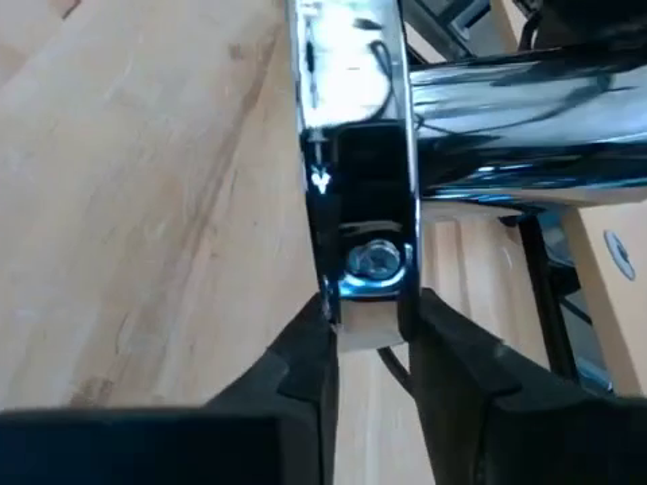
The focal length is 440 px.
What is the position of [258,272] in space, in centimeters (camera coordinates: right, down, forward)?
(-4.1, 1.9, 27.8)

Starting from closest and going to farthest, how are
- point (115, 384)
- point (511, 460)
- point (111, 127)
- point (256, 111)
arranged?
point (511, 460)
point (115, 384)
point (111, 127)
point (256, 111)

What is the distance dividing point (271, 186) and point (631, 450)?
29.6cm

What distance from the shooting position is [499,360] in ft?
0.225

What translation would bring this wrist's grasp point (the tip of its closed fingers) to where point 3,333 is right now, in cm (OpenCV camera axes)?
(-14.3, 1.9, 7.0)

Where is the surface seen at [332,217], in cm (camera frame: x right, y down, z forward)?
(0.2, -0.5, 8.6)

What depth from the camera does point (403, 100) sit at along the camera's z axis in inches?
3.21

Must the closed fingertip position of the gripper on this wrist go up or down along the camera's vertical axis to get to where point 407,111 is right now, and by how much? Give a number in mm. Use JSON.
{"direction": "up", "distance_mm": 43}

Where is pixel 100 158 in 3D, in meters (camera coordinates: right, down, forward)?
(-0.124, -0.047, 0.242)

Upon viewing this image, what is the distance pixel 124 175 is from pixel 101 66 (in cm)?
7.7

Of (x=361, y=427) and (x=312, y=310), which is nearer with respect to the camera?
(x=312, y=310)

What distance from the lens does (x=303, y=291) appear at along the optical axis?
0.296 meters

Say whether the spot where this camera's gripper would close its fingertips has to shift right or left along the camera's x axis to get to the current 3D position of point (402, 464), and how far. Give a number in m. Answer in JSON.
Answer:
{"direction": "right", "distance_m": 0.041}

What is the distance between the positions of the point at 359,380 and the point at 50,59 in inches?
10.66

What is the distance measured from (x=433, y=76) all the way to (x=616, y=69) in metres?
0.042

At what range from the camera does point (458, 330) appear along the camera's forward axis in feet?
0.262

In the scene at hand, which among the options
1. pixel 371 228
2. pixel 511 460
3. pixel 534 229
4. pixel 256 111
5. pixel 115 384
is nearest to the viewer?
pixel 511 460

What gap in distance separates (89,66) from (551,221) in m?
0.556

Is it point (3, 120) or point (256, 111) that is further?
point (256, 111)

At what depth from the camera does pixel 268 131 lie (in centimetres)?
34.4

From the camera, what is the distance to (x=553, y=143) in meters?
0.097

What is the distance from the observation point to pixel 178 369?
22.0 centimetres

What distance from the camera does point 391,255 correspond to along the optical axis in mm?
88

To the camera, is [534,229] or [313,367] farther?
[534,229]

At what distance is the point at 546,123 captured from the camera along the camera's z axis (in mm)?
96

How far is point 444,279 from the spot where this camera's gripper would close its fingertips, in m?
0.326

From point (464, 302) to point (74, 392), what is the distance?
1.119 feet
